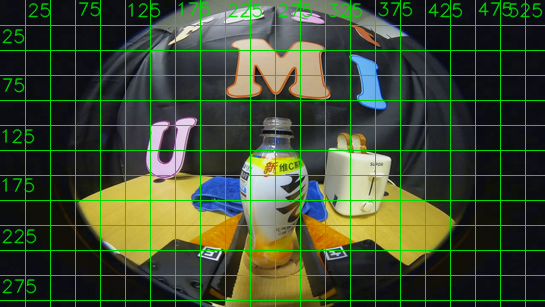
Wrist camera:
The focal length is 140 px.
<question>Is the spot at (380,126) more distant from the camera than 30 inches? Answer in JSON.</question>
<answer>{"value": false}</answer>
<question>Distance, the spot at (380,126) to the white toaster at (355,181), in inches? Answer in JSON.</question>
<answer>{"value_in": 13.6}</answer>
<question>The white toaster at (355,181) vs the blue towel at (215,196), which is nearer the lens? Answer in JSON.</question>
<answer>{"value": "white toaster"}</answer>
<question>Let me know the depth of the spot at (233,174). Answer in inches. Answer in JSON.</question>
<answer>{"value_in": 19.4}</answer>
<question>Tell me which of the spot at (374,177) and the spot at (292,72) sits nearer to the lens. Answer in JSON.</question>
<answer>{"value": "spot at (374,177)"}</answer>
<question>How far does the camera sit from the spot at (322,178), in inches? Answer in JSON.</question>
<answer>{"value_in": 18.1}</answer>
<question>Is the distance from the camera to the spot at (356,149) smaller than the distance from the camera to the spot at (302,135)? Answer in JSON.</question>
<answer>{"value": true}</answer>
